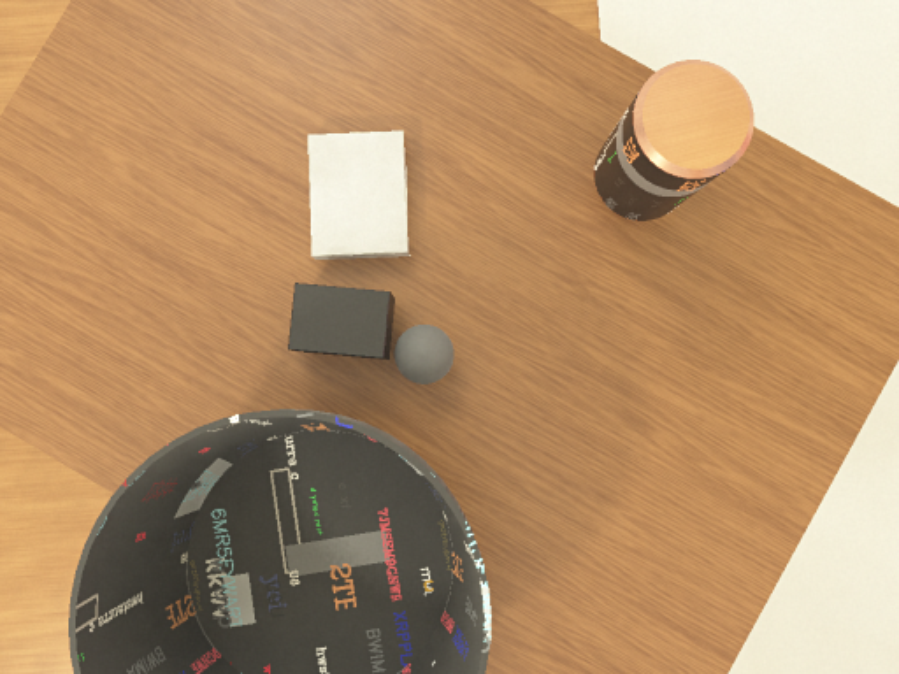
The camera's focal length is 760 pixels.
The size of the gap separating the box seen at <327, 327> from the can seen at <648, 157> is 6.2 inches.
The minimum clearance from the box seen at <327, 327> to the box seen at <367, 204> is 0.9 inches.
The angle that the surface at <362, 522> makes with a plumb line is 90 degrees.
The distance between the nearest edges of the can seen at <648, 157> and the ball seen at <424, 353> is 5.6 inches.
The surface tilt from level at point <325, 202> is 0 degrees.
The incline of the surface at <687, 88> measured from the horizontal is 0 degrees.
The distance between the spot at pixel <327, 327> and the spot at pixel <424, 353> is 2.5 inches.
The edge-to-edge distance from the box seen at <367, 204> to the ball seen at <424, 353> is 2.0 inches.
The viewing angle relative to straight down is 3 degrees.
